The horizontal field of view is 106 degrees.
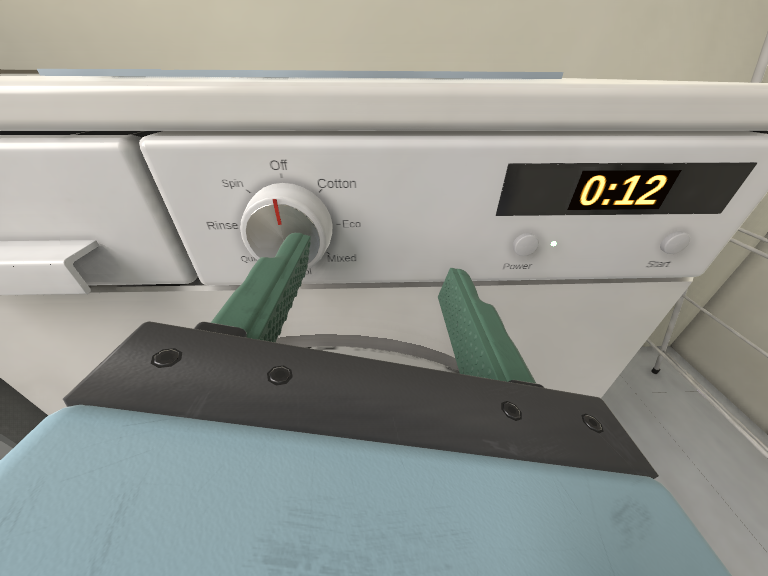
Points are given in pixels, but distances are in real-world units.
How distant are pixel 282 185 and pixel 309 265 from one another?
48 mm

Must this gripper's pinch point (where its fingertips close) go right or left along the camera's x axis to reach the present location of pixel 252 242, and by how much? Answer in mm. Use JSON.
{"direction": "left", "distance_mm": 73}

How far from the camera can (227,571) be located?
0.109ft

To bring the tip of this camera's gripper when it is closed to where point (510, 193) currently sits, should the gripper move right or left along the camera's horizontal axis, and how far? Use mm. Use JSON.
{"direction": "right", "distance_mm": 80}

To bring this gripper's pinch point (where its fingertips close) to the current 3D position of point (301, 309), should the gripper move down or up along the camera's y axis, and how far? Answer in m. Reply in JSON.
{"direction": "down", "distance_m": 0.027}

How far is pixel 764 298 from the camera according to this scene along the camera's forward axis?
2.818 feet

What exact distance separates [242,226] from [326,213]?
47 millimetres

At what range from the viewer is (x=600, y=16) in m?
0.554

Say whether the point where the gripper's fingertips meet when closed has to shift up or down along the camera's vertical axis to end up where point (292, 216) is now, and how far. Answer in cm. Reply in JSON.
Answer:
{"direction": "up", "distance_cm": 2.9}

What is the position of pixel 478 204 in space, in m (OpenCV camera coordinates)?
(0.059, -0.052, 0.181)

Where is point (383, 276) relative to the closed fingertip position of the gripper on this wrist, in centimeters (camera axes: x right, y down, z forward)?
(0.3, 0.2, 5.8)

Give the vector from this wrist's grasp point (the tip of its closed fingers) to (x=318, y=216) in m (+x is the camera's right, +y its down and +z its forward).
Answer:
(-0.034, -0.030, 0.011)

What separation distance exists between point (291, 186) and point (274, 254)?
41mm

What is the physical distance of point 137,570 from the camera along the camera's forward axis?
0.104ft

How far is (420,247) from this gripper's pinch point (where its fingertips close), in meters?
0.056

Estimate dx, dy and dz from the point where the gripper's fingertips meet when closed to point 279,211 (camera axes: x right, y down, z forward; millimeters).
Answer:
(-54, -31, 5)

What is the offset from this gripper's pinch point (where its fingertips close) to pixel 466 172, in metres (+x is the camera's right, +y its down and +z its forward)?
(0.051, -0.057, 0.017)

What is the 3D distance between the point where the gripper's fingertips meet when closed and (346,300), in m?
0.082

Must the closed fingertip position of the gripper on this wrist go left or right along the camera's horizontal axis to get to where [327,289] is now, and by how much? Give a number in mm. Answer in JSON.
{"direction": "left", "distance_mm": 40}

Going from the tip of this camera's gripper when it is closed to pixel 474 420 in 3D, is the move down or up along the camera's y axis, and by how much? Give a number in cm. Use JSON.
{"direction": "down", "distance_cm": 3.8}
